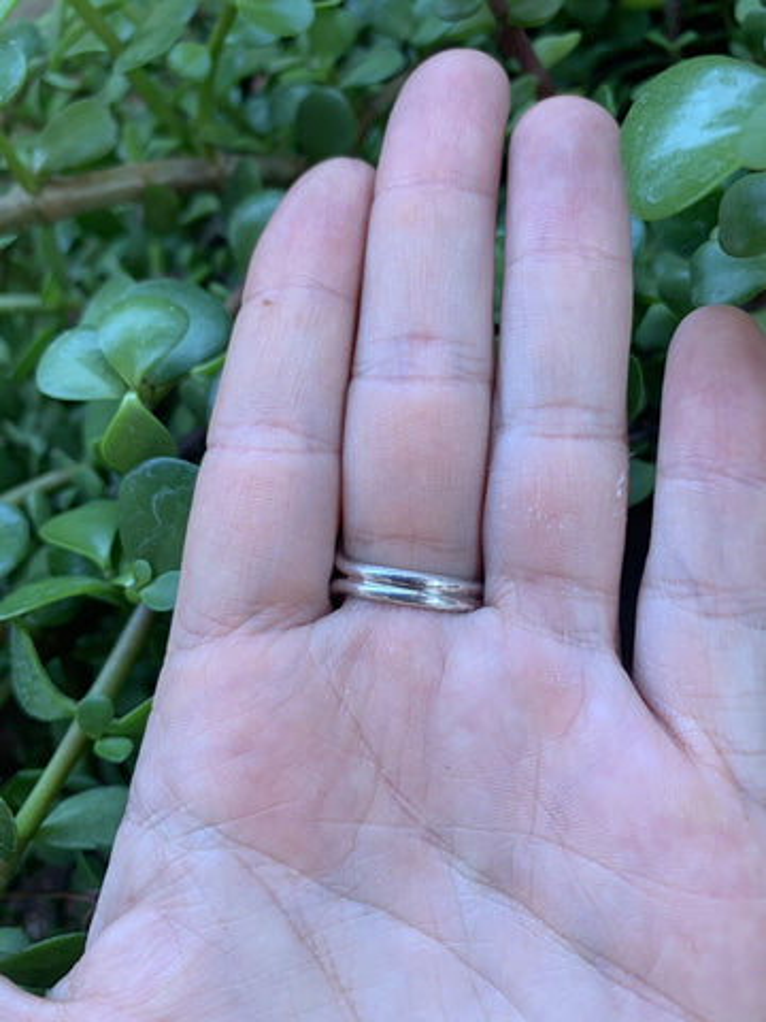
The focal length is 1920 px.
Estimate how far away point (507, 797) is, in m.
0.270
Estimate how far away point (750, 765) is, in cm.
26.9
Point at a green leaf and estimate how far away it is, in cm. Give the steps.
Pixel: (156, 512)
Edge pixels: (154, 571), (164, 458)
Span in pixels = √((164 − 154)² + (571 − 458)²) = 113 px
Real span ≈ 1.7 cm
Distance from the camera = focal length × real span / span in pixels = 1920 × 1.7 / 113 = 28.9 cm
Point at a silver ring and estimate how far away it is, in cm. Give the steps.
Pixel: (405, 586)
Edge pixels: (337, 575), (479, 599)
Span in pixels = √((479 − 337)² + (599 − 575)²) = 144 px
Real span ≈ 2.1 cm
Distance from the camera = focal length × real span / span in pixels = 1920 × 2.1 / 144 = 28.0 cm
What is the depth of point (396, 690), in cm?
27.6
